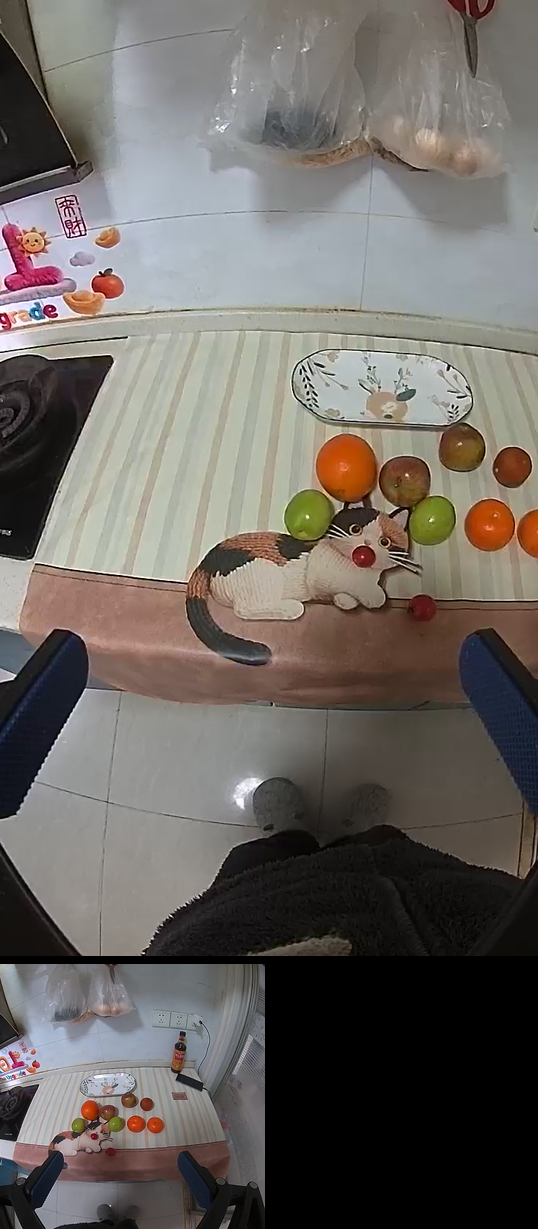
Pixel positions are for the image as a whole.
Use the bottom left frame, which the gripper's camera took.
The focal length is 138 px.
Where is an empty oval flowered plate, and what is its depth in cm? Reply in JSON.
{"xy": [107, 1084], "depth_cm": 69.2}
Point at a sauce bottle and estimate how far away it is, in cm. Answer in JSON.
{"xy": [179, 1054], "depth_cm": 61.0}
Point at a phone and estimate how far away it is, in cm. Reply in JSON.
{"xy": [189, 1081], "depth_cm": 66.6}
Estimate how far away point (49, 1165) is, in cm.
8.8
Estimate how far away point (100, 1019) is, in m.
0.54
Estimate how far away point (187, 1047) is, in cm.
64.3
